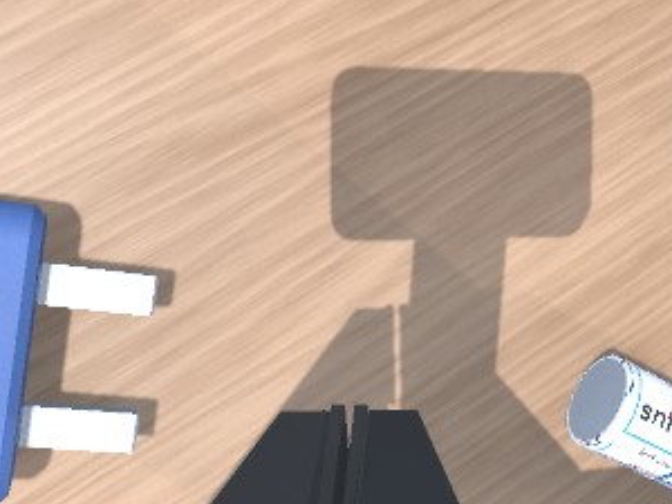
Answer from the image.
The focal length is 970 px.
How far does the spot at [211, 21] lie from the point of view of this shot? 167 millimetres
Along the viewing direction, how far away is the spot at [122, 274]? 155 millimetres
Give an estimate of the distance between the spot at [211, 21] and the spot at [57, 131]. 31 millimetres
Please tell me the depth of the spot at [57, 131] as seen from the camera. 162 millimetres
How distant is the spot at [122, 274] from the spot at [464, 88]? 70 millimetres
